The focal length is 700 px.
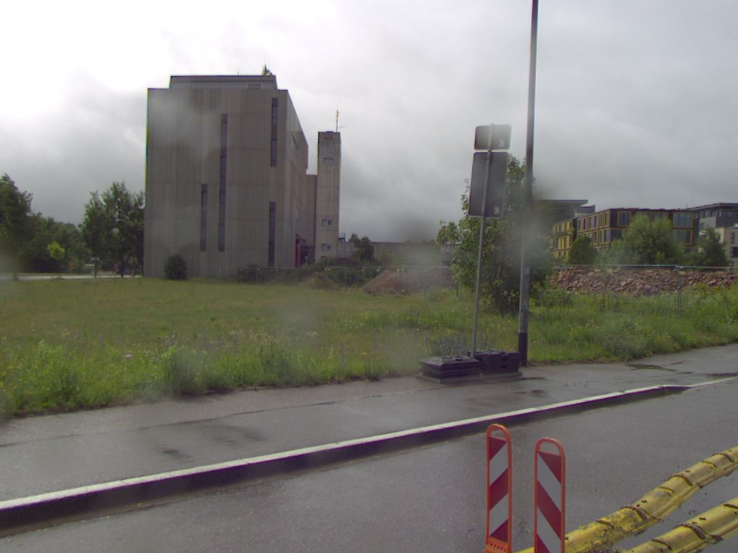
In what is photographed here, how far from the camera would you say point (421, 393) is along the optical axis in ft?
28.0

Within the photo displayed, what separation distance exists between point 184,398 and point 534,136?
7.25 metres

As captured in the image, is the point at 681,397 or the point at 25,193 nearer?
the point at 681,397

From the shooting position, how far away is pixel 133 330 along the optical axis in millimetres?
16064

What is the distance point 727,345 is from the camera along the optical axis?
17.4 m

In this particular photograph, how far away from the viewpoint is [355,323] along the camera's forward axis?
17294 millimetres

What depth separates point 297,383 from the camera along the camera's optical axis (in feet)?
28.4

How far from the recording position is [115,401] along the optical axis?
23.2 ft

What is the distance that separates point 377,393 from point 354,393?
1.28 feet

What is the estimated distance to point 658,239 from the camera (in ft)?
258

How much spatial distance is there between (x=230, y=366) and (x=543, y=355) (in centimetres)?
611

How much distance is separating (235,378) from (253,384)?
0.83ft

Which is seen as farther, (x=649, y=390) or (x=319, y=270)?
(x=319, y=270)

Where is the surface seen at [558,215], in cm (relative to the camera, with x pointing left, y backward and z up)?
(-626, -2391, 195)

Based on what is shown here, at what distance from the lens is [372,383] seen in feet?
29.6

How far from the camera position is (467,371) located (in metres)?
9.89

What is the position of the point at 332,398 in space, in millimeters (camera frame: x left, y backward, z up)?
(421, -7959, -1341)

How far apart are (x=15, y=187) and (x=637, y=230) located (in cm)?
6509

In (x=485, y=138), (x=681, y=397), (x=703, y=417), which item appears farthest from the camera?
(x=485, y=138)

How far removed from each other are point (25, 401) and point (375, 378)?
442 centimetres

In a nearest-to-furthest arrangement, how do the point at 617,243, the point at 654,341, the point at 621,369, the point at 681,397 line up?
the point at 681,397, the point at 621,369, the point at 654,341, the point at 617,243

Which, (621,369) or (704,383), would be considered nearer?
(704,383)

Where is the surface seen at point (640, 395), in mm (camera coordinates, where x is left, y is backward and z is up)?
(-3619, -9648, -1537)
